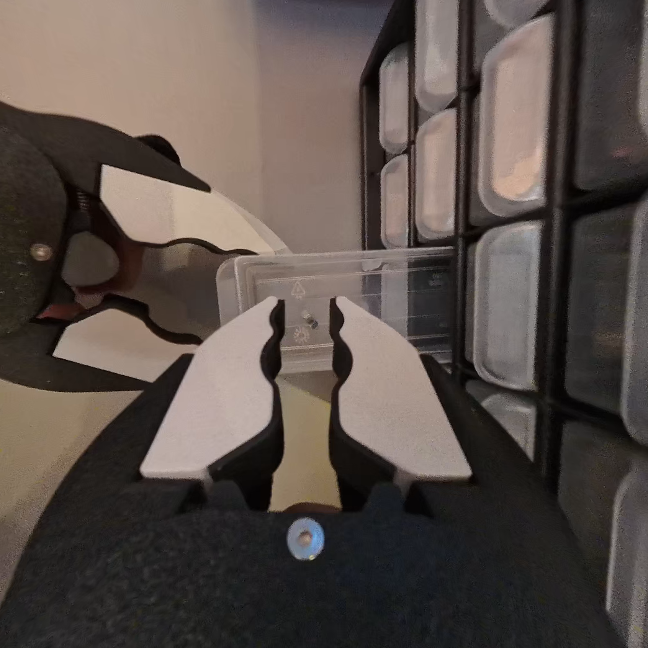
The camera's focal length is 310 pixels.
Query: How far away from the viewer does the point at (80, 95) sit (metres)? Answer in a sentence.
Result: It's 0.200 metres away.
Query: The point at (107, 7) nearer to the lens than the point at (586, 243)? Write 1 for yes and 0 for no.
Result: 0
Query: Camera-to-point at (310, 28) range (metres)? Answer in a sentence.
Result: Its depth is about 0.224 metres.
Query: Tell me the distance from the camera to the point at (163, 237). I need it in metres. Answer in a sentence.
Result: I'd estimate 0.128 metres.
